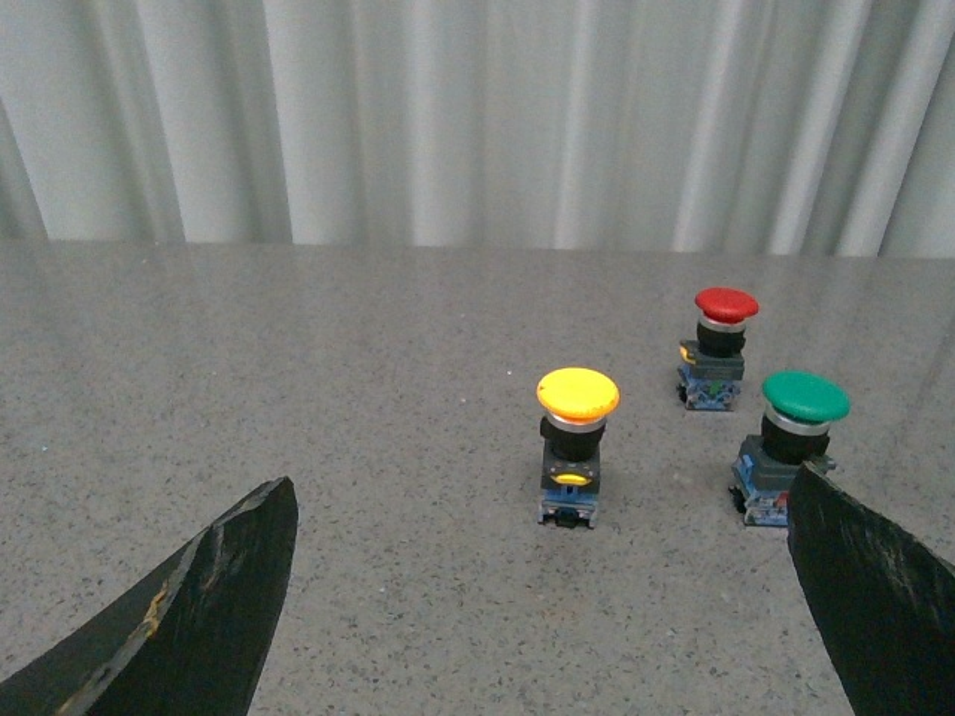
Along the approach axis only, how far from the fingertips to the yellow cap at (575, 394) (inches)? About 6 in, forward only.
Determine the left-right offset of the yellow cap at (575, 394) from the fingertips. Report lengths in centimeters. 4 cm right.
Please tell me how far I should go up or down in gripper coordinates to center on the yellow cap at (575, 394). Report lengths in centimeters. You'd move 8 cm down.
